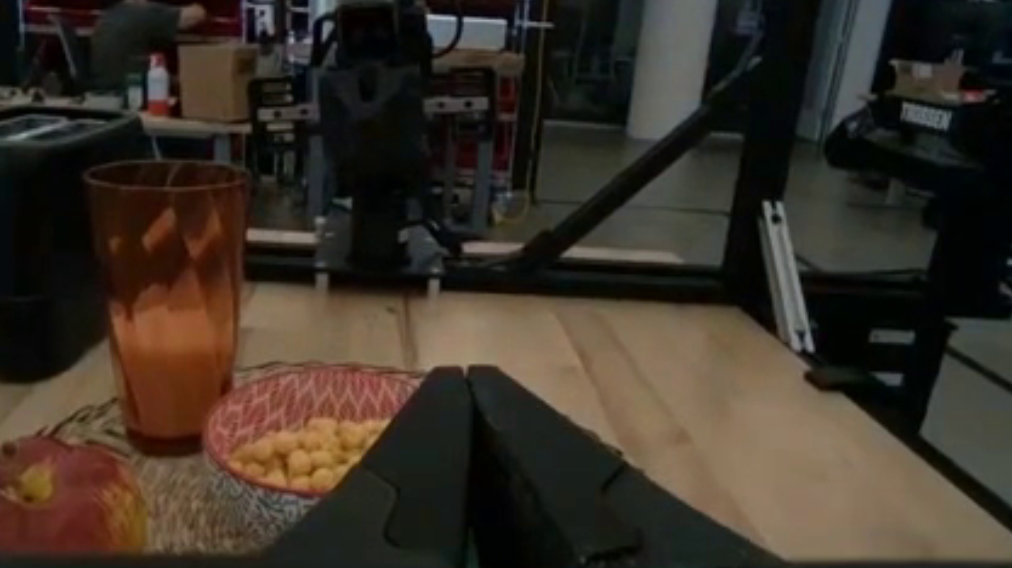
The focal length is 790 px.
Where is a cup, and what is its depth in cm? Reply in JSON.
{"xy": [166, 205], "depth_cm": 40.5}
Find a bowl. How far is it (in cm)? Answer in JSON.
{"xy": [343, 394], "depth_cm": 42.7}
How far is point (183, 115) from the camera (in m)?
2.830
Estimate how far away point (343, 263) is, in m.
0.767
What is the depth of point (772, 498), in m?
0.457
